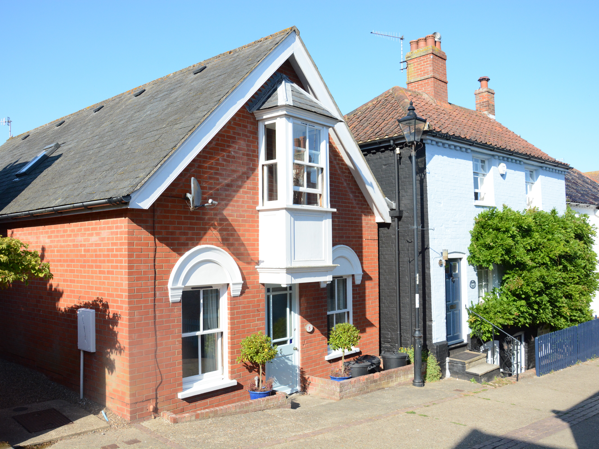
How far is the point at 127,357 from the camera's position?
776 cm

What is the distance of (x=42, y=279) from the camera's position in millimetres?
10069

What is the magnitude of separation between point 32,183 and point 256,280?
5882 millimetres

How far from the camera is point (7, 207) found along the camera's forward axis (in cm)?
1079

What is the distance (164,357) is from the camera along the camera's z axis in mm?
8173

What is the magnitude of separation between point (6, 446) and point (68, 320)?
2.86 meters

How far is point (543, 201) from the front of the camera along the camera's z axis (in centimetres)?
1713

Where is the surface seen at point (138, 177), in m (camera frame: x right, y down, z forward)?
(-2.58, -0.75, 7.84)

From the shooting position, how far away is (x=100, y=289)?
27.7 ft

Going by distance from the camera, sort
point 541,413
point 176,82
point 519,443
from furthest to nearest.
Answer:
point 176,82, point 541,413, point 519,443

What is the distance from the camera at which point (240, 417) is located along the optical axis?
27.5 ft

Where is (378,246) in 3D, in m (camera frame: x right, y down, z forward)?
(2.14, 0.60, 13.07)

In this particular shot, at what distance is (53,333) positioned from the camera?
381 inches

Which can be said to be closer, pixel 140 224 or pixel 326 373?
pixel 140 224

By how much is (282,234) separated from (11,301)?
657 centimetres

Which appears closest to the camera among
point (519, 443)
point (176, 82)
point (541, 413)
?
point (519, 443)

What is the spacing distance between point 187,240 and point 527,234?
33.0 feet

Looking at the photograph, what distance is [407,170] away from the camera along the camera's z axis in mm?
12655

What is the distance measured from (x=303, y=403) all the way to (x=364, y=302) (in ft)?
11.1

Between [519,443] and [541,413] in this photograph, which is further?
[541,413]

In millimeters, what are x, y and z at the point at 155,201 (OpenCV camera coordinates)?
(-2398, -377, 8146)

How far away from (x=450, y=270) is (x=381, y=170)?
3.41 m

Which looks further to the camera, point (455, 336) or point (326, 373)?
point (455, 336)
